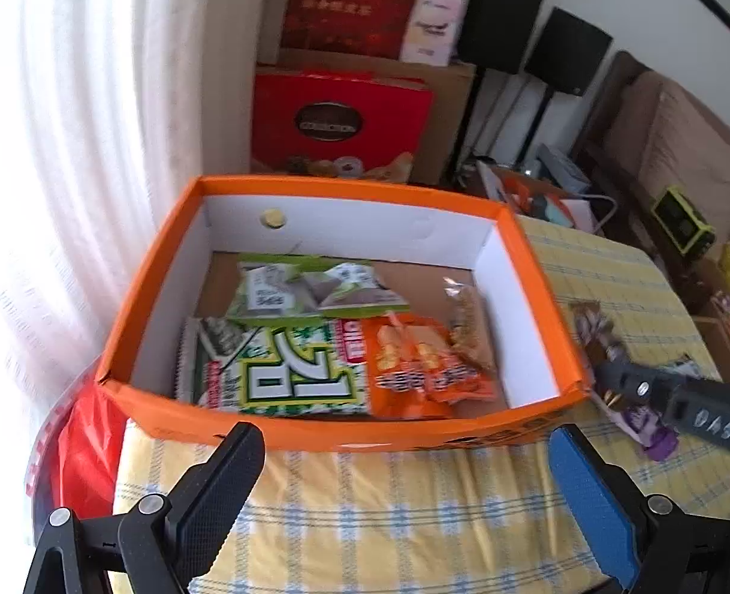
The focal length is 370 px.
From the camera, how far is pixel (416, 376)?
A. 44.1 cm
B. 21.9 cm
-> B
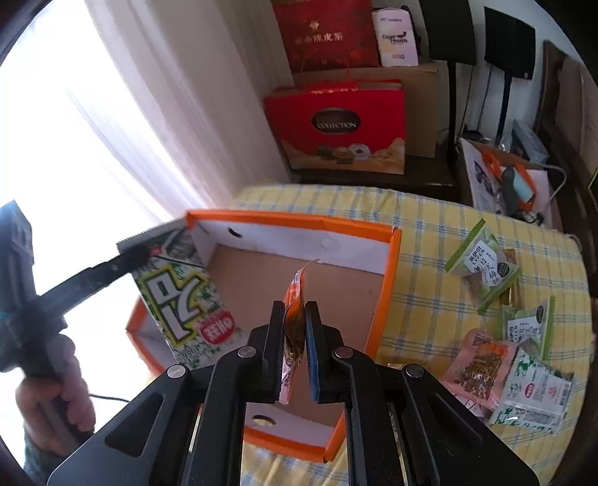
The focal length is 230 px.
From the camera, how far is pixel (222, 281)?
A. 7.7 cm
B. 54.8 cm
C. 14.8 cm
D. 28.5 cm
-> D
